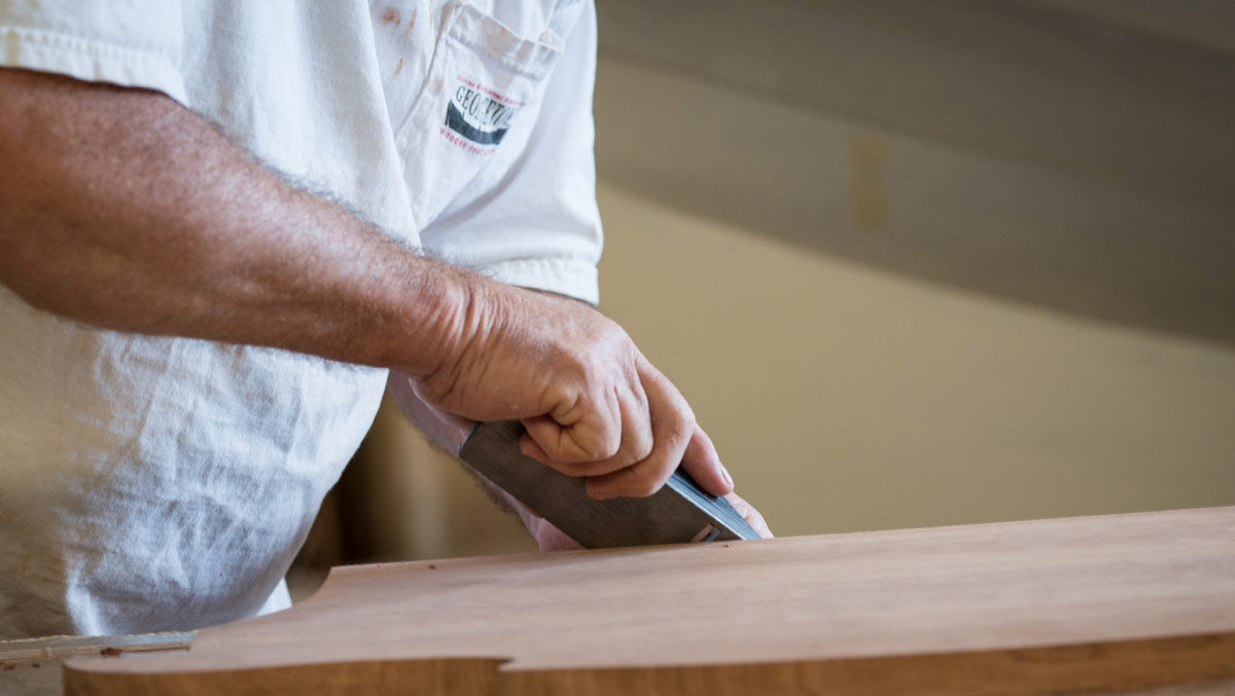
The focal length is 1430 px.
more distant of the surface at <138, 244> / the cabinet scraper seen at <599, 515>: The cabinet scraper seen at <599, 515>.
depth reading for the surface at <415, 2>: 67.5 cm.
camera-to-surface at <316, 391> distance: 69.6 cm.
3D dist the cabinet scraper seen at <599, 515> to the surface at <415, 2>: 25.7 cm.
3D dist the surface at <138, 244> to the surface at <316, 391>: 18.4 cm.
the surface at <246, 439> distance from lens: 68.1 cm.
